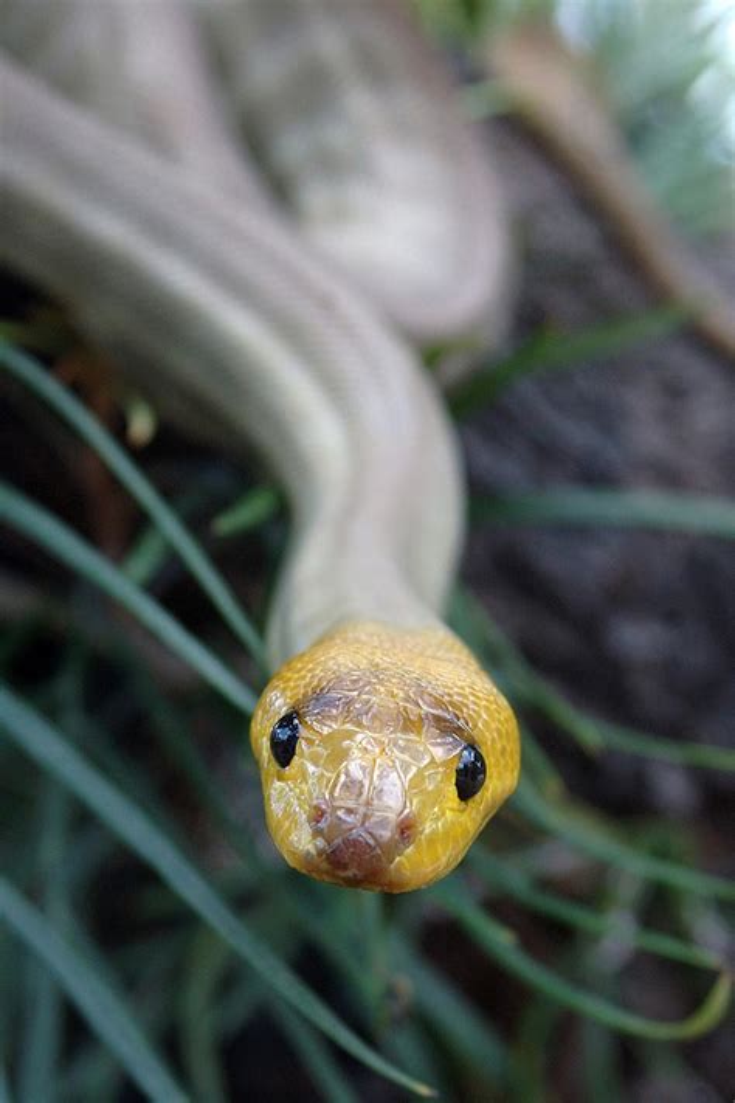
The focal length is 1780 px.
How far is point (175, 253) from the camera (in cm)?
36.9
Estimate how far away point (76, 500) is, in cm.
38.8
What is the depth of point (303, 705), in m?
0.25
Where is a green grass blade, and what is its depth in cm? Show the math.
Location: (590, 916)
Endpoints: (469, 860), (720, 968)
Size in pixels = sqrt((720 - 469)^2 + (968 - 860)^2) = 273 px
Real size: about 4.5 cm
Depth = focal length * real size / size in pixels = 1780 * 4.5 / 273 = 29.3 cm
